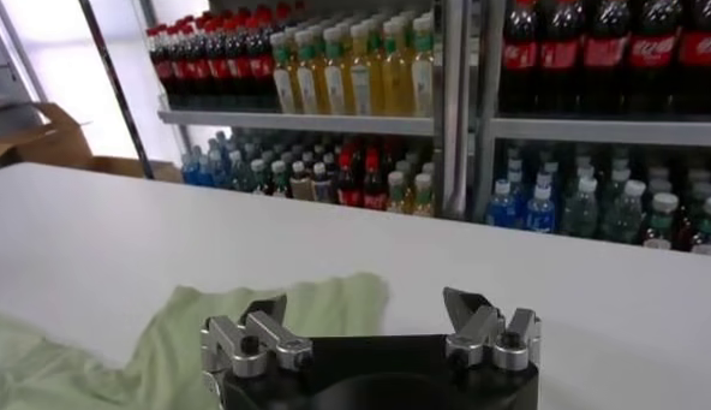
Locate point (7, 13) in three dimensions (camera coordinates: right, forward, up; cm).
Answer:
(-200.9, 232.9, 110.0)

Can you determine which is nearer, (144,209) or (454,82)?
(144,209)

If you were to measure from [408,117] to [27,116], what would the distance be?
2873 mm

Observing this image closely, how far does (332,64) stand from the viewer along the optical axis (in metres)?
0.92

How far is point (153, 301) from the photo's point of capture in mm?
324

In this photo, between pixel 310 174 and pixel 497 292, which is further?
pixel 310 174

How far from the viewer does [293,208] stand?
43.0 centimetres

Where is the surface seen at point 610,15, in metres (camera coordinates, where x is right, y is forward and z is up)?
(0.432, 0.674, 0.321)

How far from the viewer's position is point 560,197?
89.3 centimetres

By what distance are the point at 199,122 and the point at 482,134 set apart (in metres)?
0.80

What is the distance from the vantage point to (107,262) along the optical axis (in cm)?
38.2

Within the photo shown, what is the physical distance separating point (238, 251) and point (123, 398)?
15.3 centimetres

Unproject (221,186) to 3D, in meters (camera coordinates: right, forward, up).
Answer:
(-0.425, 1.264, 0.057)

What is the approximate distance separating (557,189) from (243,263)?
30.94 inches

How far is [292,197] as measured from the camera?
1.14m

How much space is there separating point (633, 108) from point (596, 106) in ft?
0.20

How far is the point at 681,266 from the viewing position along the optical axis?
0.28 meters

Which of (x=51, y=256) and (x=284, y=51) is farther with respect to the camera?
(x=284, y=51)

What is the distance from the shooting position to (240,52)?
1019mm

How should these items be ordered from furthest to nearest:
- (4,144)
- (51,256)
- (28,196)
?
(4,144), (28,196), (51,256)

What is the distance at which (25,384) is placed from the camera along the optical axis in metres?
0.26

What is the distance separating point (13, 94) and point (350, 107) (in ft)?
9.12

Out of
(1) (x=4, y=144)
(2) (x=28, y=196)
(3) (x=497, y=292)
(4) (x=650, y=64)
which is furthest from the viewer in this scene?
(1) (x=4, y=144)
